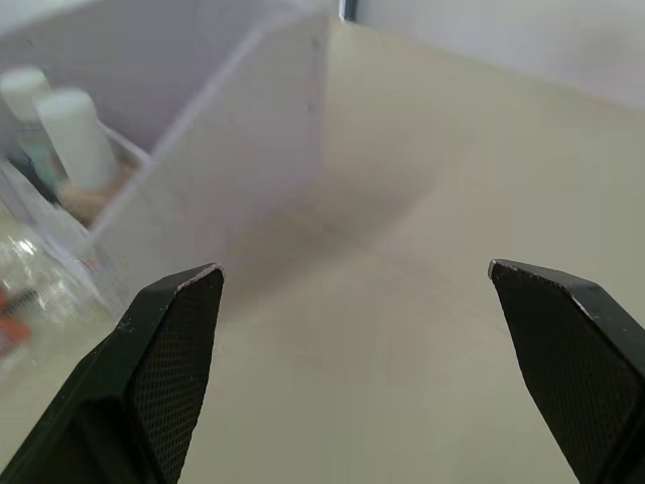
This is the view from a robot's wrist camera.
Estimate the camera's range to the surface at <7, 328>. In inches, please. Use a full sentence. In this image, the depth of the surface at <7, 328> is roughly 8.9 in.
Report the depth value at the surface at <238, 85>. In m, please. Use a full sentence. The distance from the camera to the surface at <238, 85> is 0.205 m.
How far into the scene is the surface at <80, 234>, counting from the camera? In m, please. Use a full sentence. In camera coordinates, the surface at <80, 234> has a depth of 0.200 m.
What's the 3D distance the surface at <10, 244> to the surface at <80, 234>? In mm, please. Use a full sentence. Measured point to point, the surface at <10, 244> and the surface at <80, 234> are 122 mm apart.
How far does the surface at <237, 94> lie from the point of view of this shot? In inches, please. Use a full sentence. The distance between the lens and the surface at <237, 94> is 8.2 in.
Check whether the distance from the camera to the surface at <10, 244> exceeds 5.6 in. Yes.
